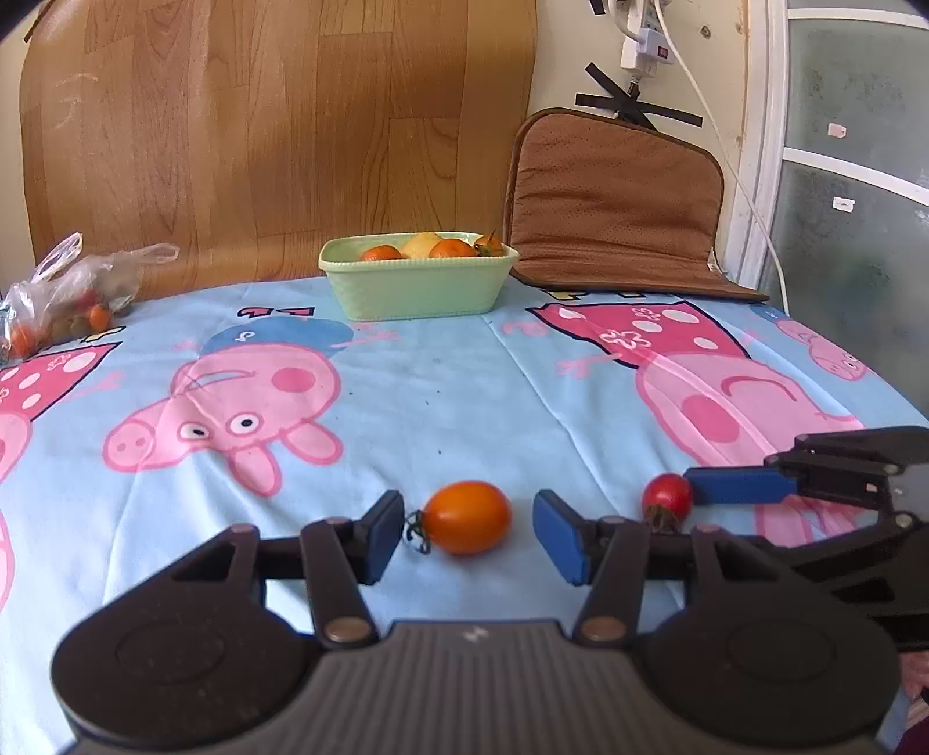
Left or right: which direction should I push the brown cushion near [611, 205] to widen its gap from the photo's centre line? Right.
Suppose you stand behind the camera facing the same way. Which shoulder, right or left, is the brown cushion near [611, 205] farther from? Left.
